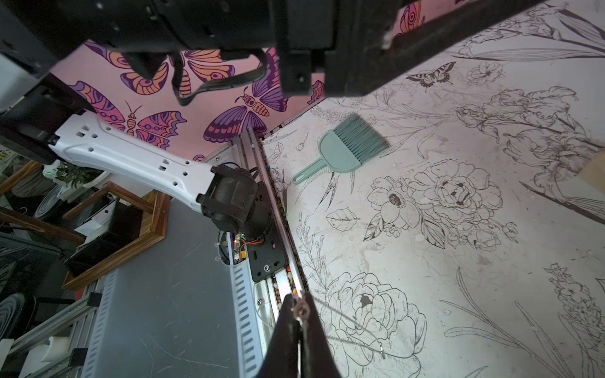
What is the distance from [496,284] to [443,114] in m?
0.272

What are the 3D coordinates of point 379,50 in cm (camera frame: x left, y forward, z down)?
(-3.1, 7.8, -4.6)

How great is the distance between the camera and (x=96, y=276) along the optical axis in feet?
1.818

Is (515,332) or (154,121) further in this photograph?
(154,121)

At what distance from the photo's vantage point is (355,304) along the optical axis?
0.301m

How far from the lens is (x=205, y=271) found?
1.428 feet

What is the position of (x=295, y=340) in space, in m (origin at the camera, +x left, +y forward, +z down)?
(0.000, 0.070, 0.048)

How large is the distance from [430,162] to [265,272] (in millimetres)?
330

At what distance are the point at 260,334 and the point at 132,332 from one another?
0.304m

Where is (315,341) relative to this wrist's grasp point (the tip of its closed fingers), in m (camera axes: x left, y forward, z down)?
(-0.005, -0.027, -0.004)

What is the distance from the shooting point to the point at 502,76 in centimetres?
37.8

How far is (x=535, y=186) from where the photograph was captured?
0.921 feet

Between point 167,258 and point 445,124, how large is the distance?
638 millimetres

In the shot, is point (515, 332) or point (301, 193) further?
point (301, 193)

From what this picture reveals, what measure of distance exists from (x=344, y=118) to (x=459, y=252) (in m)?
0.328

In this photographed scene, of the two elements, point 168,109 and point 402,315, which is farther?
point 168,109

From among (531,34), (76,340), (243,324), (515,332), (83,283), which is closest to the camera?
(515,332)

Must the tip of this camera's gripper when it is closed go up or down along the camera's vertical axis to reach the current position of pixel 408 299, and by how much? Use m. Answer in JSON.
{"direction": "down", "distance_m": 0.088}

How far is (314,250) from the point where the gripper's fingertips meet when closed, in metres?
0.277

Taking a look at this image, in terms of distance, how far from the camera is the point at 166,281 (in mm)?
465

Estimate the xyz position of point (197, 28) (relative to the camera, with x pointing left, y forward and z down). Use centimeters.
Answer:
(4.5, 9.6, -6.6)

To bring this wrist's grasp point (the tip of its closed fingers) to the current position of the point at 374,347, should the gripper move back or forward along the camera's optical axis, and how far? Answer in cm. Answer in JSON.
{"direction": "forward", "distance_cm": 17.4}

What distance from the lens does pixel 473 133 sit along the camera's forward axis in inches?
13.79

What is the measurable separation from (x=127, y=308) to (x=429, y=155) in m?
0.682

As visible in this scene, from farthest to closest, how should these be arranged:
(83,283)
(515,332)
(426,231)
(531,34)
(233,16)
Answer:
1. (83,283)
2. (531,34)
3. (426,231)
4. (515,332)
5. (233,16)

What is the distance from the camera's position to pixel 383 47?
3.09 inches

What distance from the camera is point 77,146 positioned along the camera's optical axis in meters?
0.266
